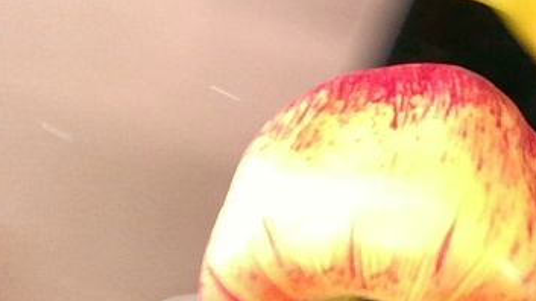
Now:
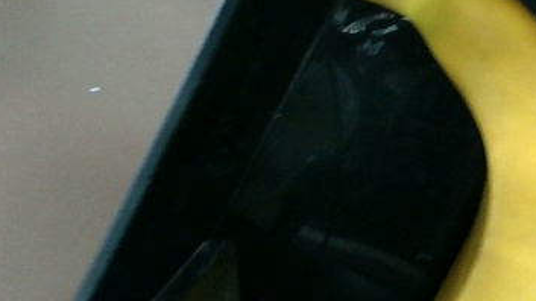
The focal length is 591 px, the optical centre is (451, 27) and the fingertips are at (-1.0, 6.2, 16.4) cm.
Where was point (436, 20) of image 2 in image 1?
[527, 9]
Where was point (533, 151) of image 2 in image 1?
out of view
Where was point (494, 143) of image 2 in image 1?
out of view
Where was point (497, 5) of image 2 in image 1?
out of view
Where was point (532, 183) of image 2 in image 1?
out of view
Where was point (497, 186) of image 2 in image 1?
out of view
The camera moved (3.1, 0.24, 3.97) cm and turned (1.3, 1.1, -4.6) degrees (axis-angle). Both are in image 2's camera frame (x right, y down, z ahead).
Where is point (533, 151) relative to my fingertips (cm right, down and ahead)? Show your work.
Match in image 1: out of view, so can't triangulate
Estimated depth ≈ 20.5 cm
Right of the camera = (x - centre x) · depth / focal length = (533 - 451) · 20.5 / 591 = 2.8 cm
Down from the camera = (y - centre y) · depth / focal length = (151 - 27) · 20.5 / 591 = 4.3 cm
Offset = (right, down, depth) - fingertips = (2.8, 4.3, 20.5) - (-1.0, 6.2, 16.4) = (3.8, -1.9, 4.1) cm
Is that point where the fingertips would close? no
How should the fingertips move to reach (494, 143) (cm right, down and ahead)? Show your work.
Match in image 1: out of view, so can't triangulate
Estimated depth ≈ 20.8 cm
Right of the camera = (x - centre x) · depth / focal length = (494 - 451) · 20.8 / 591 = 1.5 cm
Down from the camera = (y - centre y) · depth / focal length = (143 - 27) · 20.8 / 591 = 4.1 cm
Offset = (right, down, depth) - fingertips = (1.5, 4.1, 20.8) - (-1.0, 6.2, 16.4) = (2.5, -2.1, 4.4) cm
Is that point where the fingertips would close? no
